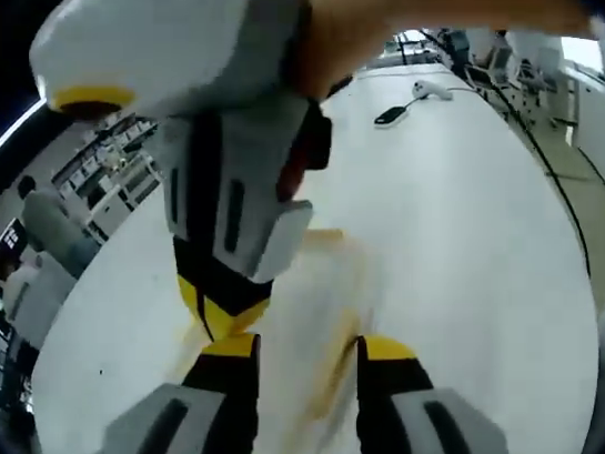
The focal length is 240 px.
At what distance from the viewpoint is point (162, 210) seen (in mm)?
587

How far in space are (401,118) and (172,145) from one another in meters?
0.524

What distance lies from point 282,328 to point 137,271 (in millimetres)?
378

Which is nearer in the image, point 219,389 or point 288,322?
point 219,389

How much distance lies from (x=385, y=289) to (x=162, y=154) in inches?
7.77

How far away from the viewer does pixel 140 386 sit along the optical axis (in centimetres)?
18.8

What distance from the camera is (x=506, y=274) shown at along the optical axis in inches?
5.87

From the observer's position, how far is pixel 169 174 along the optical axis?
0.094m

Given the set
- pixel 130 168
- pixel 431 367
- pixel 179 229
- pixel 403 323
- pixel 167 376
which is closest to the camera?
pixel 179 229

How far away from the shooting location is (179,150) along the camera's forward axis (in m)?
0.085

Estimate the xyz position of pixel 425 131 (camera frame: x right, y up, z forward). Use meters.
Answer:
(0.241, 0.188, 0.388)

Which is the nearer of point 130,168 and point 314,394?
point 314,394

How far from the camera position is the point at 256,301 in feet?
0.316

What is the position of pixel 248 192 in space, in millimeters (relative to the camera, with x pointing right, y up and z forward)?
(-16, 10, 69)

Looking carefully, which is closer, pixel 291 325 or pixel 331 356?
pixel 331 356

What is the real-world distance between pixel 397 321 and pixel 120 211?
2.959 metres

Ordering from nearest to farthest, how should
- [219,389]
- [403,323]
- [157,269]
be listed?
[219,389]
[403,323]
[157,269]

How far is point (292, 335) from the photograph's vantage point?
0.196 meters

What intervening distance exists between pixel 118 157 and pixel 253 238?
4.605 metres

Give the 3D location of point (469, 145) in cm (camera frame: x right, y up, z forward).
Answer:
(28.1, 13.8, 30.6)

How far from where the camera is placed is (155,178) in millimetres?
2535

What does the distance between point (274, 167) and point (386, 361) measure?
86 millimetres

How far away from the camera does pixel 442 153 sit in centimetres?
31.5
